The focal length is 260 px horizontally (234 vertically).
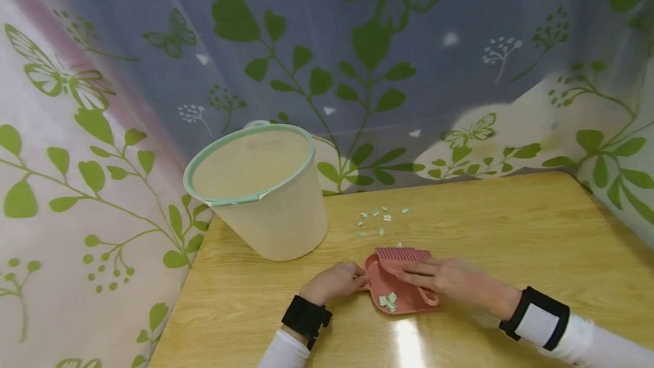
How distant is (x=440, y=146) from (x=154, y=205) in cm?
67.9

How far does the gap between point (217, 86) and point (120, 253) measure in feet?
1.324

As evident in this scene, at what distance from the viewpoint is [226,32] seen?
452mm

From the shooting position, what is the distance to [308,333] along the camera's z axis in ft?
1.333

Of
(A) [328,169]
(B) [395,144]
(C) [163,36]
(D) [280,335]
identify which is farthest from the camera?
(A) [328,169]

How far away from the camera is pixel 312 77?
1.647ft

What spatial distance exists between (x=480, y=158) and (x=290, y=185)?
0.493 meters

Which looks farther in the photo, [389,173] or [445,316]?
[389,173]

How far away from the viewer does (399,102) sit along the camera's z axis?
52.1cm

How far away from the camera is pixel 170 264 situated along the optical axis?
586 mm

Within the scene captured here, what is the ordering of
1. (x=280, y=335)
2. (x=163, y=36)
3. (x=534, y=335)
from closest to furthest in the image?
(x=534, y=335), (x=280, y=335), (x=163, y=36)

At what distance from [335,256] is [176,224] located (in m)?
0.405

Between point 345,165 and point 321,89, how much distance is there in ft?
0.753

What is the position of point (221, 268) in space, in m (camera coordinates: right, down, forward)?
(-0.266, 0.237, 0.648)

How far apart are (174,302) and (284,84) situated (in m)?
0.593

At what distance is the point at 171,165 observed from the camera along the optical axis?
2.117 ft

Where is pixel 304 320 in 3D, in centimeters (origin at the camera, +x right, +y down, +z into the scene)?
(-3.6, 24.2, 41.2)

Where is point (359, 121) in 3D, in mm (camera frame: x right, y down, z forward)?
(71, -153, 566)

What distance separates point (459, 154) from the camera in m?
0.630

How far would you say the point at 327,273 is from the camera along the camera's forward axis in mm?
468

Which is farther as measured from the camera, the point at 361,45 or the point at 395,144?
the point at 395,144

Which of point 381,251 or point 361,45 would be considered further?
point 381,251

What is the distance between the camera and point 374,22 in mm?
409
